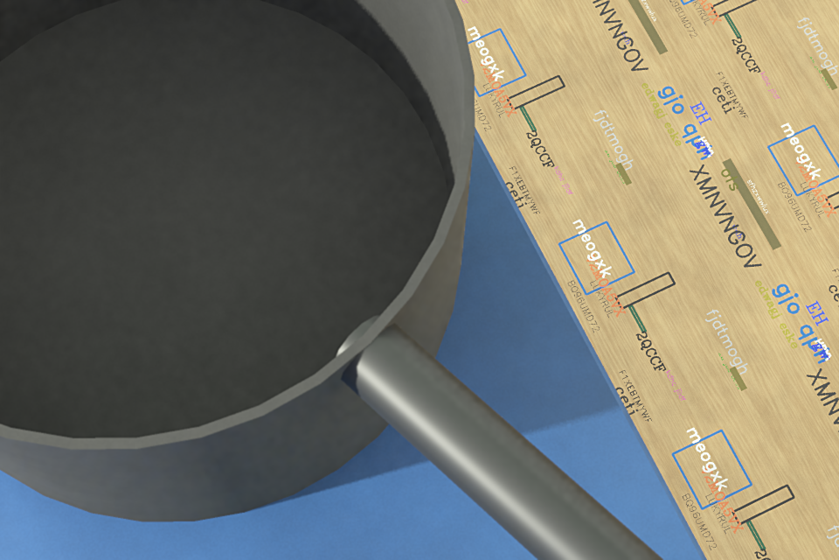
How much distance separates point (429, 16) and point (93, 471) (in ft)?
0.556

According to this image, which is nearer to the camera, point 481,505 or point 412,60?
point 481,505

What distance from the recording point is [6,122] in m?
0.632

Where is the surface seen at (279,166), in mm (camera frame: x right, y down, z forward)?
(-49, -39, 625)

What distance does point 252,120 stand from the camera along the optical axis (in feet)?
2.069

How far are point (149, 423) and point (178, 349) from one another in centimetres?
2.7

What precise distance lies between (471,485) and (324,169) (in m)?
0.184

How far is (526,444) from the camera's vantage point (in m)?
0.474

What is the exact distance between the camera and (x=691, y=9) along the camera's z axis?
1354mm

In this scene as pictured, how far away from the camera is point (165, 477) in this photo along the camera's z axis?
51.9 cm

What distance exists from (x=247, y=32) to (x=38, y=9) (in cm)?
7.3

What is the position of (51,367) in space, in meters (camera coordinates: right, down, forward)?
(-0.123, 0.029, 0.603)

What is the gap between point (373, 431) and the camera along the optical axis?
586mm

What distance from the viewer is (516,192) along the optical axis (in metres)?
1.309

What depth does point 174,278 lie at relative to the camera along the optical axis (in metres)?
0.612

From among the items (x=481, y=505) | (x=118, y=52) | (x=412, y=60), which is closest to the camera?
(x=481, y=505)

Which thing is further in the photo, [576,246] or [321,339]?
[576,246]

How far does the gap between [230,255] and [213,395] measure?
0.162 ft

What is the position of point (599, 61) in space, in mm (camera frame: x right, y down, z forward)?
(133, -162, 1342)

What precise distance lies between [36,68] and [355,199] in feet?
0.406

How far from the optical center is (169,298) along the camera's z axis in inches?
24.01

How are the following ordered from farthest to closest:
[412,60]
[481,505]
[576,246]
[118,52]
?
[576,246] → [118,52] → [412,60] → [481,505]
